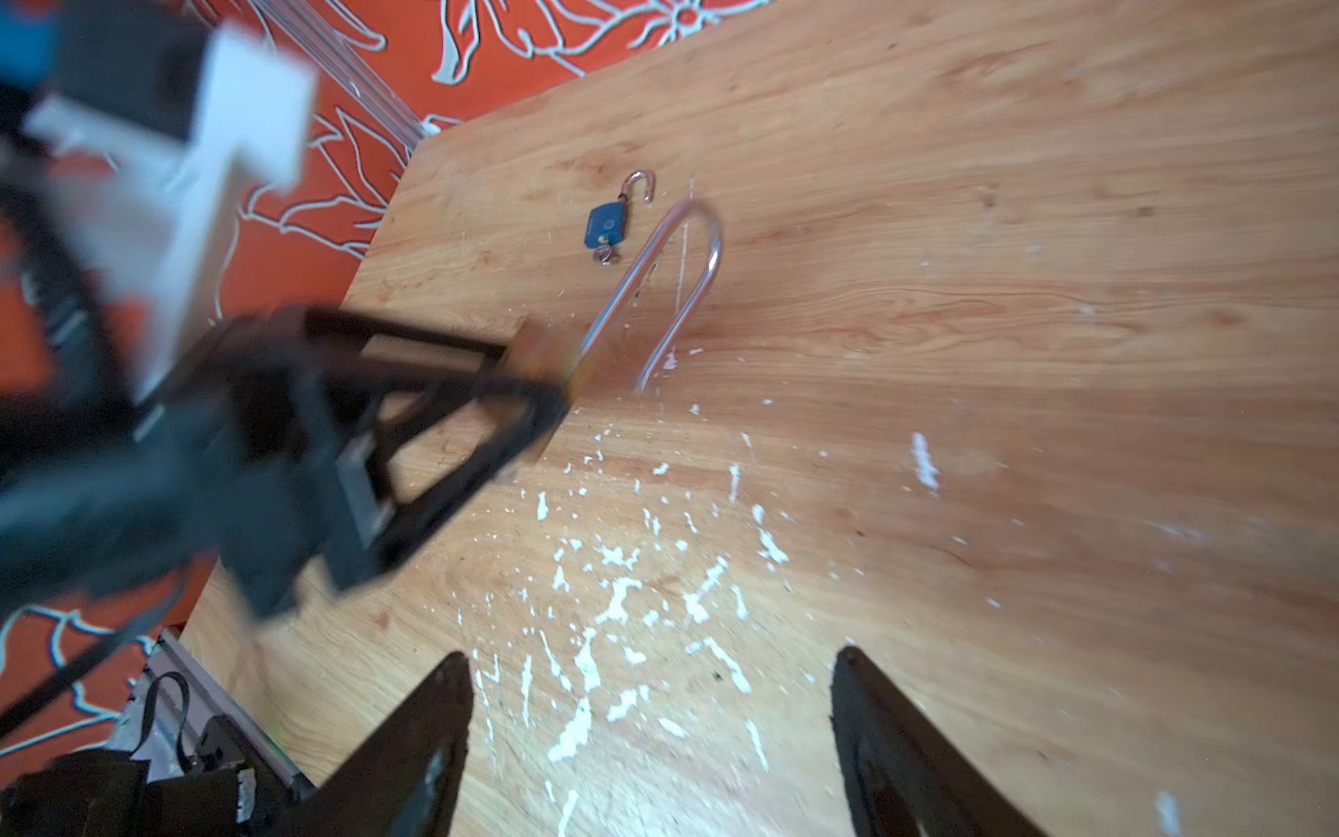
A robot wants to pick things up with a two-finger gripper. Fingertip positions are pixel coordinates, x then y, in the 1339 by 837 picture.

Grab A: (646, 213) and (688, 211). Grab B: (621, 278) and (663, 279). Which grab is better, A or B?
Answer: B

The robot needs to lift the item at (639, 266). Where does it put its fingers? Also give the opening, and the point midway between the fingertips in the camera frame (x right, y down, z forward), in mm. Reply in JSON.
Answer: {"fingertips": [[584, 323], [668, 283]], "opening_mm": 81, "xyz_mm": [-25, -78, 388]}

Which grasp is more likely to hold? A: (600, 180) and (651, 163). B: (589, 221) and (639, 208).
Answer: B

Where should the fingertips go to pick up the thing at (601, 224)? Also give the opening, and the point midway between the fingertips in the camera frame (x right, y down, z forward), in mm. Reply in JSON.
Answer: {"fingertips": [[605, 259], [617, 186]], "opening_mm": 82, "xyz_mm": [-39, -160, 437]}

